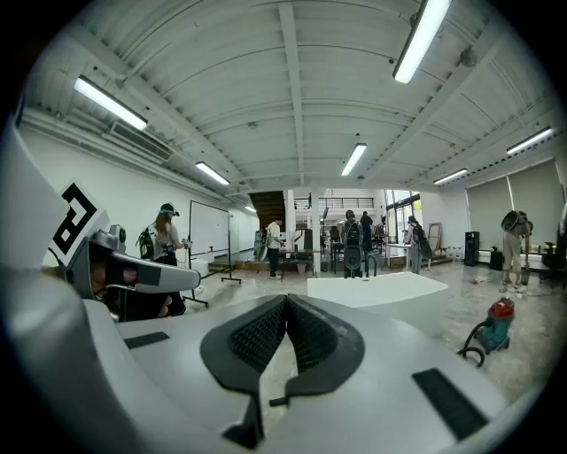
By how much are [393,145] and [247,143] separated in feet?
10.345

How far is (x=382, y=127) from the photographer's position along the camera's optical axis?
5.999 feet

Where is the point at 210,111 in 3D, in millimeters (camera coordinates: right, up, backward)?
(-1195, 1837, -1542)

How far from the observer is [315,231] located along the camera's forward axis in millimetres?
4364

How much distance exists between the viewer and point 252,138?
237.0 cm

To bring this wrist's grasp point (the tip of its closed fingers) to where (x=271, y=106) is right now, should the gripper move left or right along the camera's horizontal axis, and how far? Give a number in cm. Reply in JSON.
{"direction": "left", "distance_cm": 21.9}

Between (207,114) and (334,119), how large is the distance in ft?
6.918

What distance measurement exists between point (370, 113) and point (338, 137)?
0.803 m

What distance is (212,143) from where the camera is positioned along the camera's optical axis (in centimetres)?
234.5

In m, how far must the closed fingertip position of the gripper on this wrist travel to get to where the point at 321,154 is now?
3.535

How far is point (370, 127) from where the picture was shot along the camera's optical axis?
6.236 ft

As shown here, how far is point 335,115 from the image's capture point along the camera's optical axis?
1.780 m

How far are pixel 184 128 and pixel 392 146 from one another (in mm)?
4049

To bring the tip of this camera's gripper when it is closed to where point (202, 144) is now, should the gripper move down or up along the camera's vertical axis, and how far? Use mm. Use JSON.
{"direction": "up", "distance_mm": 1667}

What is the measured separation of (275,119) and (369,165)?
2.908 metres

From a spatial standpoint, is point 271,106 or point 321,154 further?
point 321,154

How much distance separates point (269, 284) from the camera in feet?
10.057

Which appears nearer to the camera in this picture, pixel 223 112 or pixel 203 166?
pixel 223 112

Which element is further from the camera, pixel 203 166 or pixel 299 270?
pixel 299 270

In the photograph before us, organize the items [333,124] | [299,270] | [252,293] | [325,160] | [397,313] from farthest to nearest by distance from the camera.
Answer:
[299,270] → [325,160] → [252,293] → [333,124] → [397,313]

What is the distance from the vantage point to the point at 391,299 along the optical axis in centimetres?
92.7

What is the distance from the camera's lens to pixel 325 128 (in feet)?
6.881

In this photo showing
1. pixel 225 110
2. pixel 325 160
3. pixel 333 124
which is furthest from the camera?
pixel 325 160

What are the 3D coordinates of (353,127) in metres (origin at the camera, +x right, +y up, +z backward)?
(1.231, 1.865, -1.986)

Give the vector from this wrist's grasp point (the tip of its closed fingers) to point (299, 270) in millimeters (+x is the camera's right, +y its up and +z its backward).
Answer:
(405, -1279, -4028)

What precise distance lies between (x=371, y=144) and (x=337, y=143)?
0.783 meters

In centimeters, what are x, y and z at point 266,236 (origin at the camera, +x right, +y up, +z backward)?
(-54.0, -22.2, -354.9)
